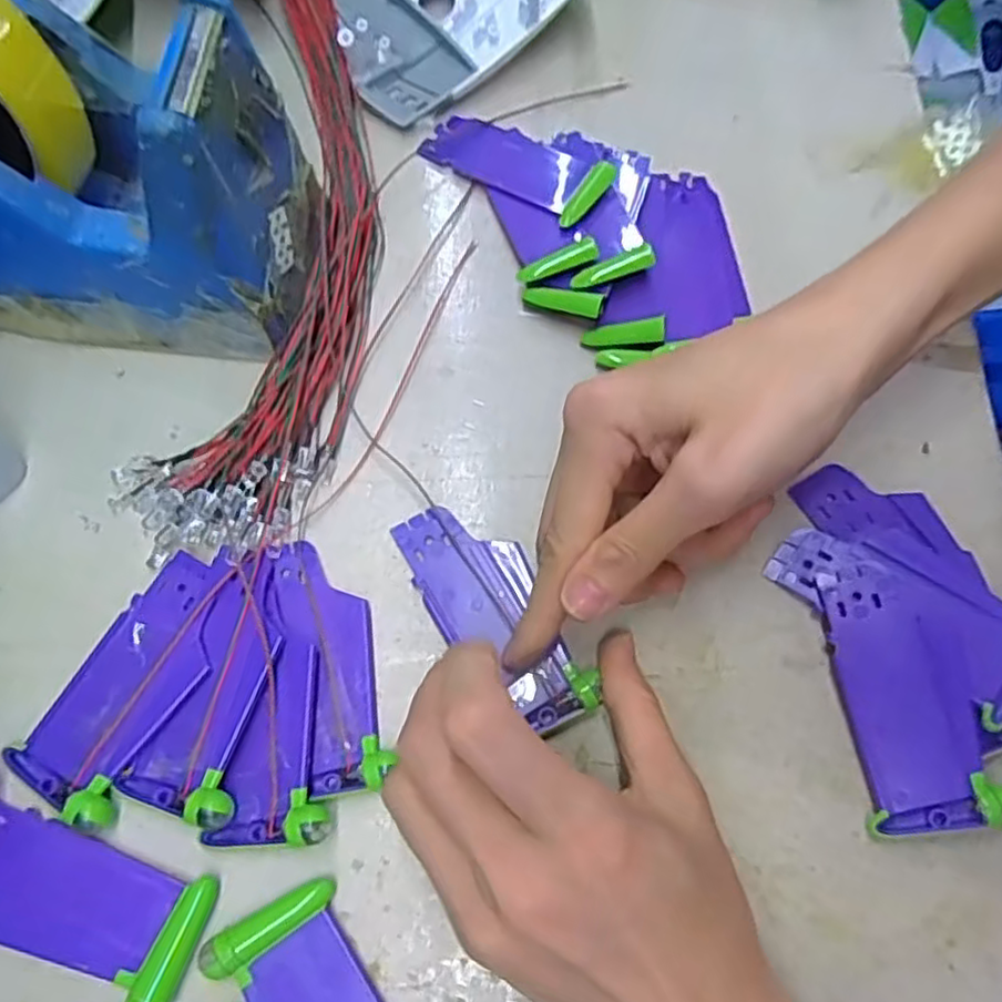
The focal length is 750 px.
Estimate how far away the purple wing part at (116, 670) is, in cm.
25.2
